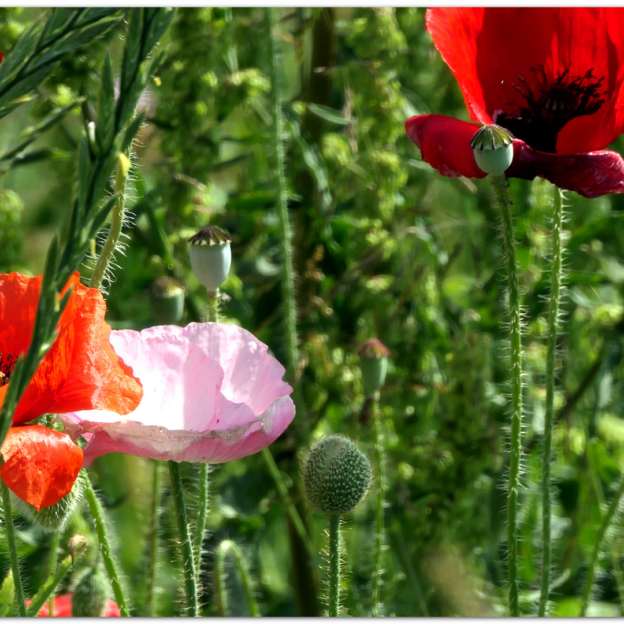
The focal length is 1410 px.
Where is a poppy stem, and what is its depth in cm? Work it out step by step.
Position in the image: (513, 379)
Opposite edges: (502, 174), (517, 613)
Size in the image = √((517 − 502)² + (613 − 174)²) = 439 px
Physical size ≈ 12.6 cm
Depth = focal length × physical size / size in the image = 1410 × 12.6 / 439 = 40.5 cm
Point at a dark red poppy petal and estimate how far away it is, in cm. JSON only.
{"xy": [574, 170], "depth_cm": 40.1}
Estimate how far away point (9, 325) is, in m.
0.38
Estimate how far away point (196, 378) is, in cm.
39.2
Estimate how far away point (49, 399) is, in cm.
35.1
